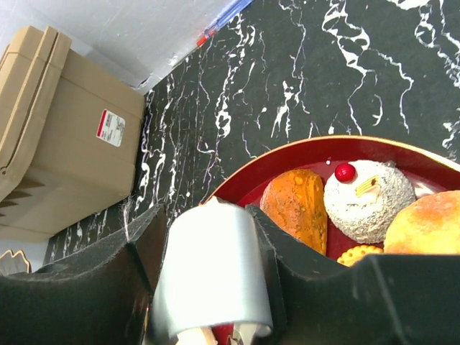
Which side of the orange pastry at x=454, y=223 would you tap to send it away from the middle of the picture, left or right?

left

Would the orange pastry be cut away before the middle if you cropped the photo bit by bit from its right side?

yes

